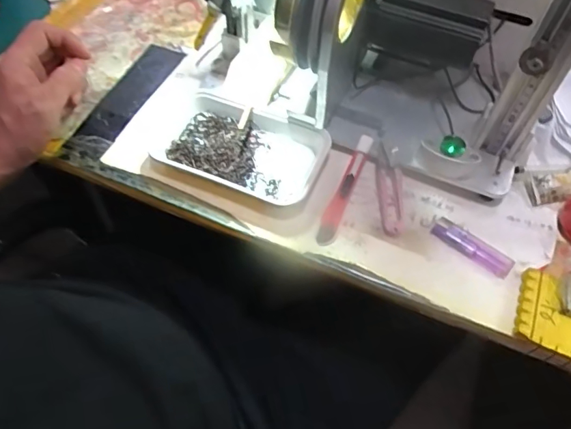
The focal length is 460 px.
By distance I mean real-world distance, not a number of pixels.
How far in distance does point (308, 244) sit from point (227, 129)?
0.182 meters

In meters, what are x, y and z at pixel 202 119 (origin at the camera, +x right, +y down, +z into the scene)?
(-0.100, -0.115, 0.560)

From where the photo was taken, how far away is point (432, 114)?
0.521m

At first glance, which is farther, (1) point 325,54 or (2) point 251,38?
(2) point 251,38

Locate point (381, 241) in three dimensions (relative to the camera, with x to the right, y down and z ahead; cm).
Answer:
(9.3, 2.6, 44.7)

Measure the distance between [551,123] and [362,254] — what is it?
0.867 ft

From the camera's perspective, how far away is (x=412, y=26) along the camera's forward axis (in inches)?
18.30

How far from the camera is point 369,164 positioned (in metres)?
0.494

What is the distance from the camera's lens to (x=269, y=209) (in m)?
0.481

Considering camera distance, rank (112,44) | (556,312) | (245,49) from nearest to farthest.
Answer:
(556,312), (245,49), (112,44)

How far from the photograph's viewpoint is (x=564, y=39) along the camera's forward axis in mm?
371

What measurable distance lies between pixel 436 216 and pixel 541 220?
0.104 meters

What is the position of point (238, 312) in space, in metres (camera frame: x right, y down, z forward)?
(-0.058, 0.122, 0.575)

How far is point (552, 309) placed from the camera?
40.0 centimetres

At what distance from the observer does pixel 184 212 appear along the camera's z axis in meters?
0.491

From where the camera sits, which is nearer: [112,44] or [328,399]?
[328,399]

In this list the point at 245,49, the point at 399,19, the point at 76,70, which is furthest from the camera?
the point at 245,49

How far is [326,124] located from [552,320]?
287 mm

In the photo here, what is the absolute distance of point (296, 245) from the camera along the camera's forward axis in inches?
17.74

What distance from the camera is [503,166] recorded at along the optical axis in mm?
485

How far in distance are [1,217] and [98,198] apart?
0.128 m

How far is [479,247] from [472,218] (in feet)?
0.127

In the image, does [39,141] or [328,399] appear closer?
[39,141]
